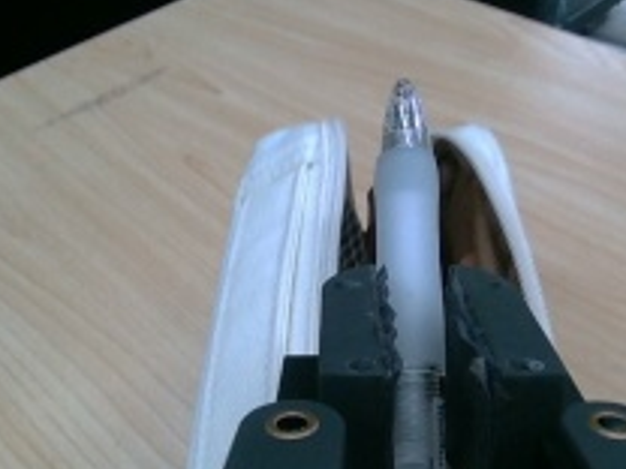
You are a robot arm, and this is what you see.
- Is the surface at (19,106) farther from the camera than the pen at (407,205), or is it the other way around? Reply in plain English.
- The surface at (19,106) is more distant.
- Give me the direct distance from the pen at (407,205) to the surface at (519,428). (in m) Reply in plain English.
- My estimate is 0.052 metres.
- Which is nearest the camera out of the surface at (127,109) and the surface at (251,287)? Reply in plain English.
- The surface at (251,287) is closest.
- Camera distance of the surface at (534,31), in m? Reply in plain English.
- 0.434 metres.
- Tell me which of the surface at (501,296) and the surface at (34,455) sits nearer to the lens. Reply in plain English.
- It's the surface at (501,296).
